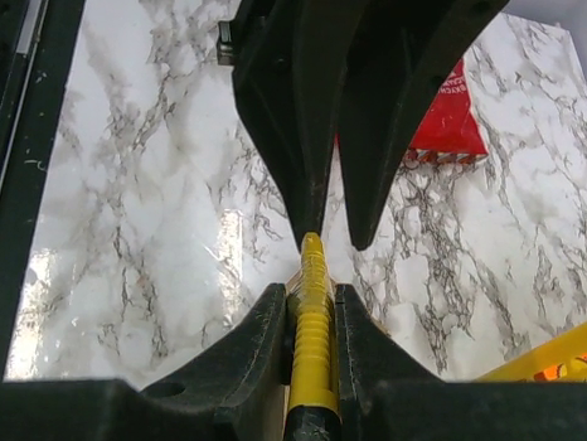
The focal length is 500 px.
The depth at the surface at (164, 37) is 568 millimetres.
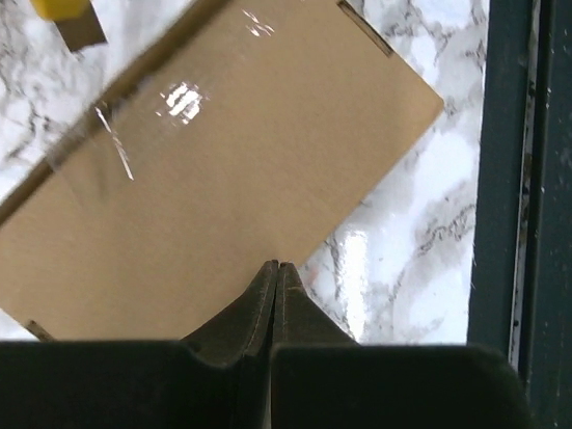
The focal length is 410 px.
The depth at the surface at (326, 23) is 162 millimetres.
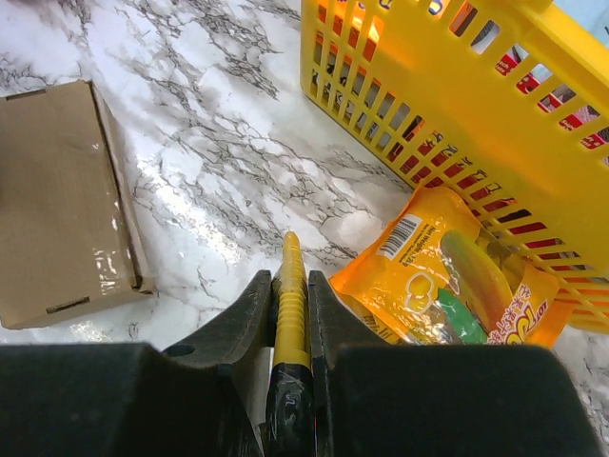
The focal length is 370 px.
The depth at the surface at (196, 377) is 45 millimetres.
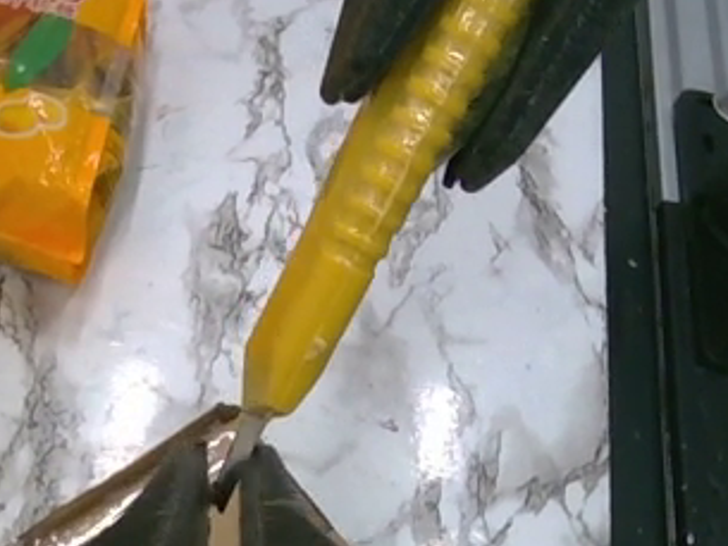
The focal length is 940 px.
The depth at the surface at (306, 146) is 535 millimetres.
